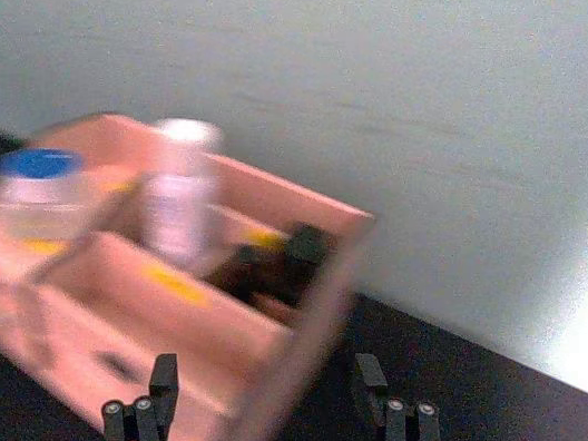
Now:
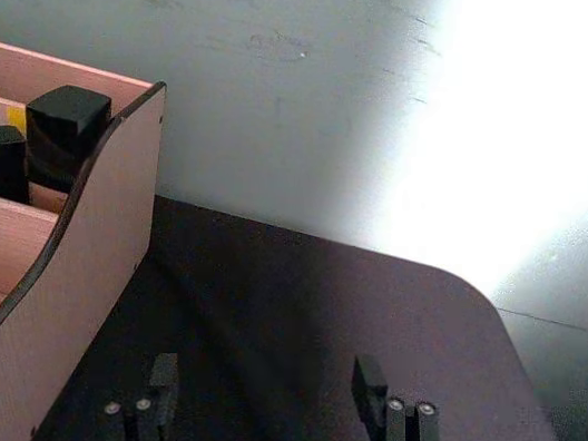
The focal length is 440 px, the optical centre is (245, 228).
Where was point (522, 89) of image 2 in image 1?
out of view
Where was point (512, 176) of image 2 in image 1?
out of view
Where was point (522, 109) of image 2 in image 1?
out of view
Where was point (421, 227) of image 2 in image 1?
out of view
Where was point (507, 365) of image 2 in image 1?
out of view
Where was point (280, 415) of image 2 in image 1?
out of view
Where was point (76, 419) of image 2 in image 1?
out of view
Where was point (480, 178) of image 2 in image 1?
out of view
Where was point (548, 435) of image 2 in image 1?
out of view
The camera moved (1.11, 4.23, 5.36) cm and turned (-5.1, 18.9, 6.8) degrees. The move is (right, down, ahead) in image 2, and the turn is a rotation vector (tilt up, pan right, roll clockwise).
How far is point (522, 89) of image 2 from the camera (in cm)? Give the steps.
In image 1: out of view, so can't triangulate
Depth: about 33.3 cm
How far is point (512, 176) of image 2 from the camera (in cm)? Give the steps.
In image 1: out of view, so can't triangulate
Depth: about 37.2 cm
